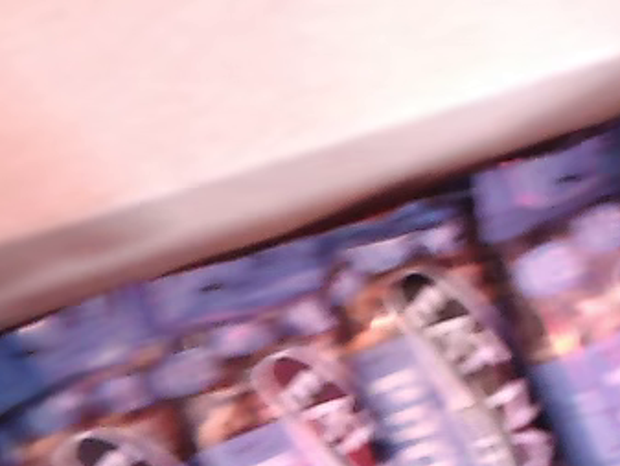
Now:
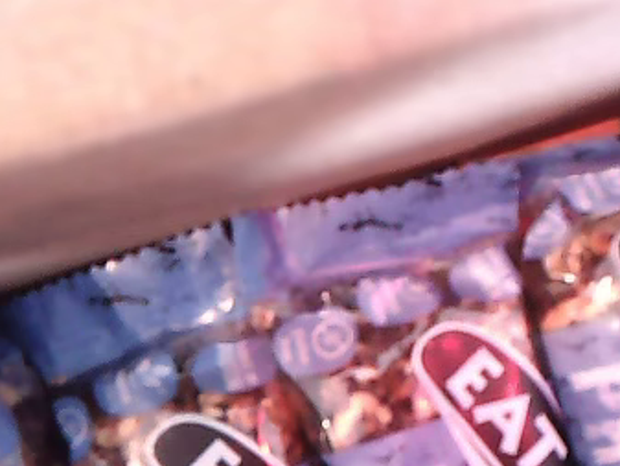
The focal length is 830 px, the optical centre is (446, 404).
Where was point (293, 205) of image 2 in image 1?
[161, 280]
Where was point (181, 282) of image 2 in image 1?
[80, 337]
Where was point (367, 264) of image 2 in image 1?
[217, 316]
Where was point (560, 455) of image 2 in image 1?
[367, 440]
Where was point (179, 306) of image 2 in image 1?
[80, 354]
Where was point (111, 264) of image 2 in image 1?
[24, 327]
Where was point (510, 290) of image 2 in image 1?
[321, 328]
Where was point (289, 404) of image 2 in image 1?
[168, 419]
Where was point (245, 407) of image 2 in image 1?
[134, 424]
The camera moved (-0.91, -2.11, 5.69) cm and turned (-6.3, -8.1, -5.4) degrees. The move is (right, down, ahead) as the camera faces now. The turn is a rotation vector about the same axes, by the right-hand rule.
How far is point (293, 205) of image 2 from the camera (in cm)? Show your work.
Match in image 1: (161, 280)
Lens distortion: small
Without the rotation = (161, 280) rotated by (6.3, 8.1, 5.4) degrees = (299, 170)
Parallax in y = 170 - 205 = -35 px
Pixels from centre = 170 - 404 = -234 px
Depth = (focal length * move down - pixels from centre * move ahead) / parallax = (830 * (-2.11) - (-234) * 5.69) / (-35) = (-1751.3 - (-1331.46)) / (-35) = -419.84 / (-35) = 12.0 cm
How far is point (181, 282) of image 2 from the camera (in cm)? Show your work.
Match in image 1: (80, 337)
Lens distortion: small
Without the rotation = (80, 337) rotated by (6.3, 8.1, 5.4) degrees = (220, 222)
Parallax in y = 222 - 282 = -60 px
Pixels from centre = 222 - 404 = -182 px
Depth = (focal length * move down - pixels from centre * move ahead) / parallax = (830 * (-2.11) - (-182) * 5.69) / (-60) = (-1751.3 - (-1035.58)) / (-60) = -715.72 / (-60) = 11.9 cm
